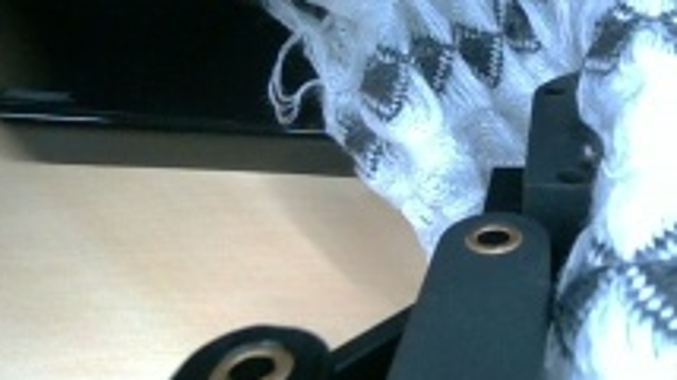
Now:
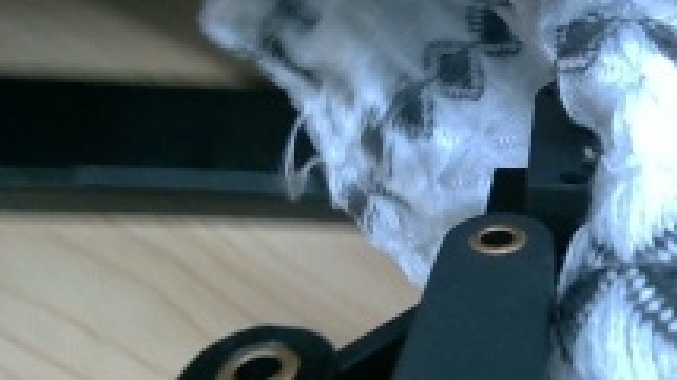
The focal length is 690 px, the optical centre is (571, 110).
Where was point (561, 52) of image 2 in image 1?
moved
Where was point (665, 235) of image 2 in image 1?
moved
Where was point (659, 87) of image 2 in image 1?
moved
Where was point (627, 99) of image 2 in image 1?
moved
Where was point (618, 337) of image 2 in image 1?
moved
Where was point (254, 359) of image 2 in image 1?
on the gripper
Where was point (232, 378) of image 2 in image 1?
on the gripper
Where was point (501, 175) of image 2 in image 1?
on the gripper
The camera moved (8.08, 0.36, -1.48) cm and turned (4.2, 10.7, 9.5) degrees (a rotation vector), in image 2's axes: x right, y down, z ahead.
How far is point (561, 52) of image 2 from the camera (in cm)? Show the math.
Match in image 1: it moved, so can't triangulate
Depth ~ 9.3 cm
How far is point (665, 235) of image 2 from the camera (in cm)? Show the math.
Match in image 1: it moved, so can't triangulate
Depth ~ 7.0 cm
